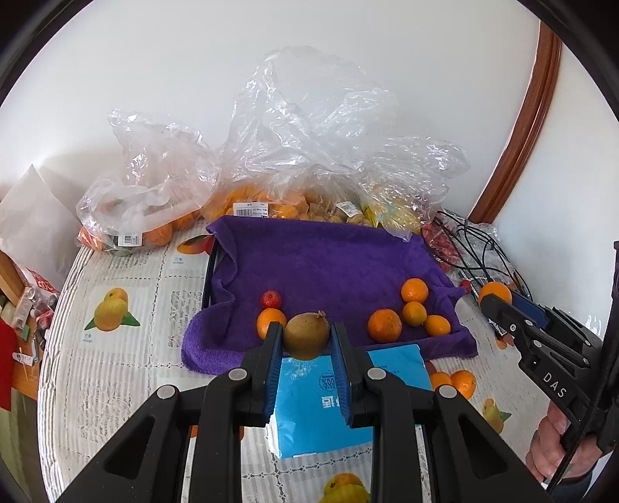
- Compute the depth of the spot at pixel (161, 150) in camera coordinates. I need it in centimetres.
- The spot at pixel (161, 150) sits about 18.9 cm away.
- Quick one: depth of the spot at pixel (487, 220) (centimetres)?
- I'd say 56.3 cm.
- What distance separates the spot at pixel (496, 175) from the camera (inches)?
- That's 18.9 in.
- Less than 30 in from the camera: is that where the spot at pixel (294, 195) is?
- Yes
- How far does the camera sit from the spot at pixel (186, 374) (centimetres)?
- The spot at pixel (186, 374) sits about 20.6 cm away.
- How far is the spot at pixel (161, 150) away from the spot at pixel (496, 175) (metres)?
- Estimated: 0.769 m.
